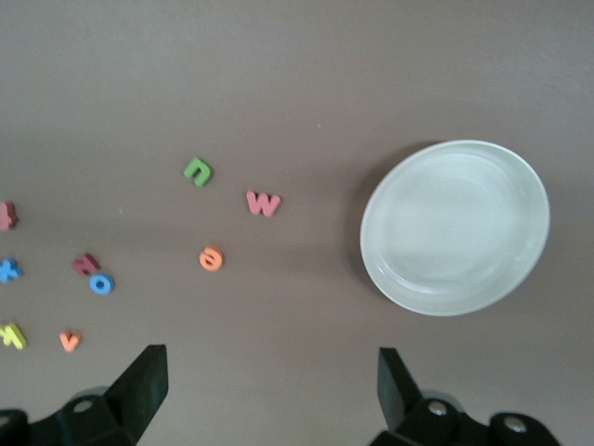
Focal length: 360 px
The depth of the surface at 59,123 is 374 millimetres.
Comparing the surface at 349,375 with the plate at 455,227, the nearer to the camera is the plate at 455,227.
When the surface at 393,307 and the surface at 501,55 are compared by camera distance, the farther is the surface at 393,307.
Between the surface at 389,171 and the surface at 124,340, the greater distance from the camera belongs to the surface at 124,340.
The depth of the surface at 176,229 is 411 millimetres.
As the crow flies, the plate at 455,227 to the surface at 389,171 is 99 millimetres.
